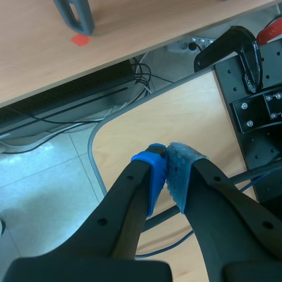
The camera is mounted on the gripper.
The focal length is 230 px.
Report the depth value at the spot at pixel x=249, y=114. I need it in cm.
36.9 cm

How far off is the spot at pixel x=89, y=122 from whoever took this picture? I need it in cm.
104.6 cm

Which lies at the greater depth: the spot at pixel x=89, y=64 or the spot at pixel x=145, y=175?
the spot at pixel x=89, y=64

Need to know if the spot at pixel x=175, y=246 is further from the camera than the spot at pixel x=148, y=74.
no

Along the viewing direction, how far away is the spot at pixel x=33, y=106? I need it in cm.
51.8 cm

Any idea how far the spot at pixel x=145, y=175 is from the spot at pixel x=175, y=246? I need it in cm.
33.5 cm

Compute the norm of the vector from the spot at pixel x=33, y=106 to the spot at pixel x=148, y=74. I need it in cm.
63.9 cm

